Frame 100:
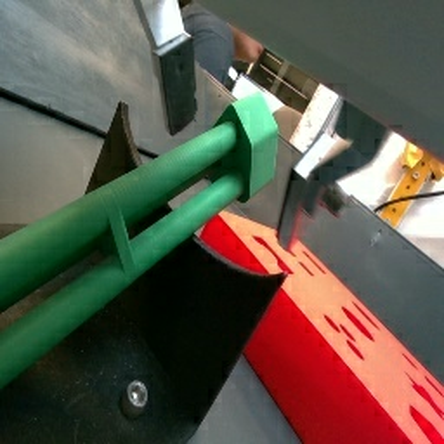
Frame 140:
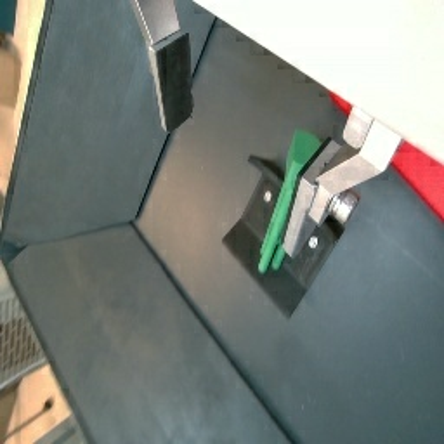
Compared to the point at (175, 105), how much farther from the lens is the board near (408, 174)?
10.5 centimeters
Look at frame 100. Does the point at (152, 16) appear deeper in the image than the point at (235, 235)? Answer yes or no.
No
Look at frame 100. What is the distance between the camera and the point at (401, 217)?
51.7 centimeters
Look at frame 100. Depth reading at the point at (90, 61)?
35.0 centimeters
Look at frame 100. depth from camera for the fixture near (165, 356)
13.6 centimeters
